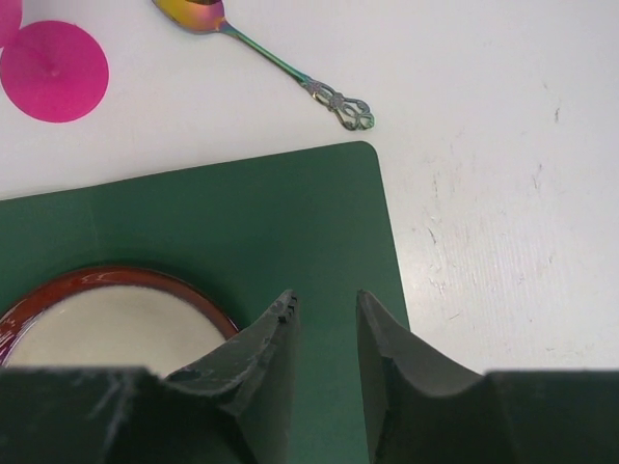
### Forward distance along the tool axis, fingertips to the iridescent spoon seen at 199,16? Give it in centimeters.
24.4

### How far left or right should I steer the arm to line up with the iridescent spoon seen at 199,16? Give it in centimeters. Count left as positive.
9.8

